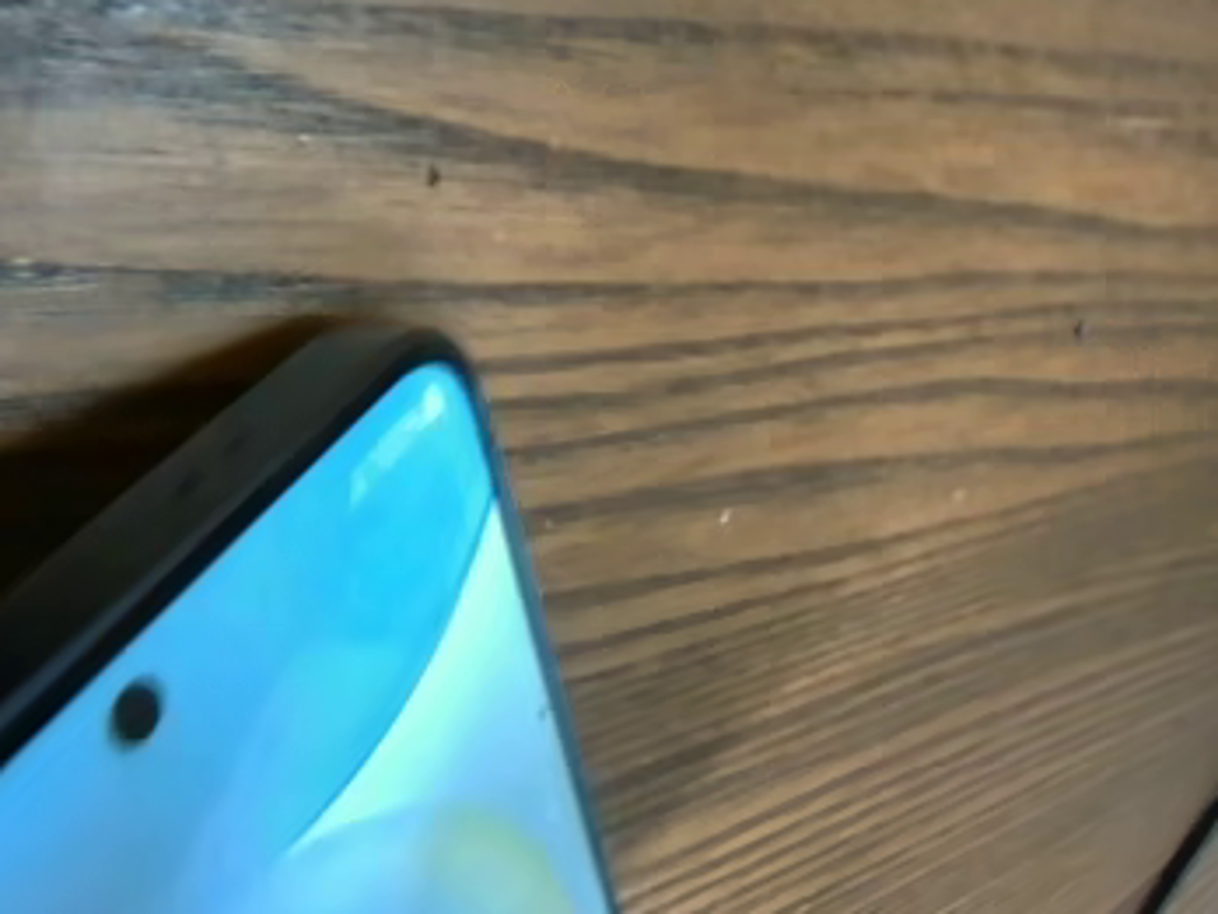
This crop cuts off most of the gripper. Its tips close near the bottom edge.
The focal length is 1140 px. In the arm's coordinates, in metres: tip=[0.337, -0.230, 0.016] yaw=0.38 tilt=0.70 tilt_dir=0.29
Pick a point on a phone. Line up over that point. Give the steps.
Phone: at (204, 905)
Where the gripper would land: (560, 711)
Error right in the picture ≈ -0.038 m
Error up in the picture ≈ 0.018 m (measured parallel to the ground, though from here the point appears below the landing spot)
Picture right, in the arm's axes = (cos(yaw), sin(yaw)) = (cos(0.38), sin(0.38)) = (0.929, 0.371)
Picture up, in the arm's axes = (-sin(yaw), cos(yaw)) = (-0.371, 0.929)
Move = error right * picture right + error up * picture up = -0.038 * (0.929, 0.371) + 0.018 * (-0.371, 0.929) = (-0.042, 0.003) m
Target = tip + move = (0.337, -0.230) + (-0.042, 0.003) = (0.295, -0.227) m
Distance to move = sqrt((-0.042)^2 + 0.003^2) = 0.042 m
Lined up before the move (within 0.02 m)? 0.042 >= 0.02, so no
